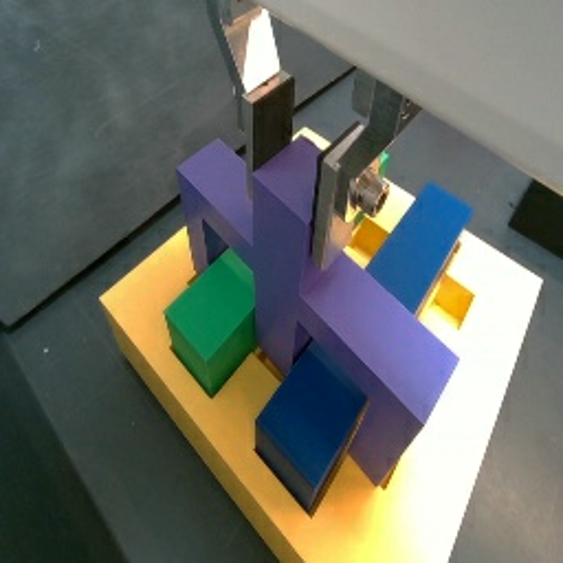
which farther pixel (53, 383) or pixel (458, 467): pixel (53, 383)
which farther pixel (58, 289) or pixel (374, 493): pixel (58, 289)
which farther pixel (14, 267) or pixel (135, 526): pixel (14, 267)
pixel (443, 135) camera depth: 46 cm
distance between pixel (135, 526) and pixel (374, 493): 15 cm
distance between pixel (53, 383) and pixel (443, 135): 49 cm
